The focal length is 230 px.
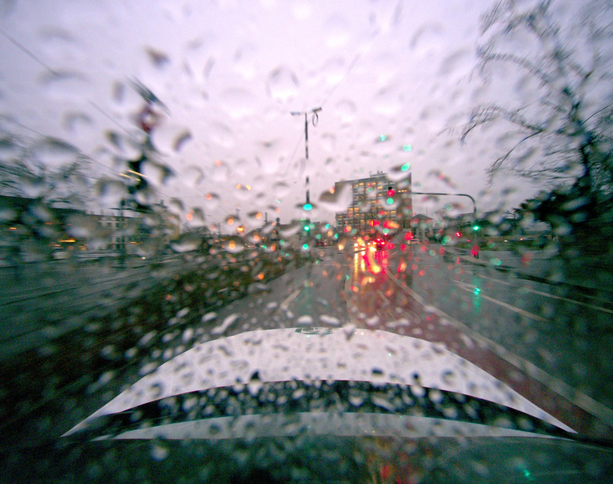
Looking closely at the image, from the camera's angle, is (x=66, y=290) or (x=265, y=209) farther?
(x=265, y=209)

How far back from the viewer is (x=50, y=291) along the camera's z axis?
2852 millimetres

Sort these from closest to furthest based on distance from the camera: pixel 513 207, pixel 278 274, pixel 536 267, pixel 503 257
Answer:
pixel 278 274, pixel 536 267, pixel 513 207, pixel 503 257

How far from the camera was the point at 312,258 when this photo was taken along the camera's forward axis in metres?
17.7

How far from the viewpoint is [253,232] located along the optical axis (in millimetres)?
24214

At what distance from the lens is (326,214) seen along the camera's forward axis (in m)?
28.5

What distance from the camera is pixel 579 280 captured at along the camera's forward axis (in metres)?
8.11

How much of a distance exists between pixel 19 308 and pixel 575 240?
21.7 m

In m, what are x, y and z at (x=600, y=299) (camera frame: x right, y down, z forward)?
(7.76, 1.54, 6.14)

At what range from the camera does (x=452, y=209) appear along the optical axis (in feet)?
169

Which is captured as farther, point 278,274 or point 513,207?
point 513,207

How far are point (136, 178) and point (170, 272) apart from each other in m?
15.1

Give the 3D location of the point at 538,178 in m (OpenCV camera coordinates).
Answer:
(14.49, -3.93, 14.57)

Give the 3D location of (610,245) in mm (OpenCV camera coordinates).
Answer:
(13652, 218, 10433)

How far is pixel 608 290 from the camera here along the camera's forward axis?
22.0 ft

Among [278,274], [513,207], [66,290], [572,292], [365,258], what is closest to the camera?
[66,290]

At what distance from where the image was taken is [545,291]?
22.7 ft

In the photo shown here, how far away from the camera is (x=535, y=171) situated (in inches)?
589

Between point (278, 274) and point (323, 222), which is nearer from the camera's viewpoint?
point (278, 274)

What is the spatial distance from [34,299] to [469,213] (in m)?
60.8

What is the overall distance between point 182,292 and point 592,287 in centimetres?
1209

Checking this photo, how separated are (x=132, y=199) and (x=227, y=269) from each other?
4759mm

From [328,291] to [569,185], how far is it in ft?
71.0
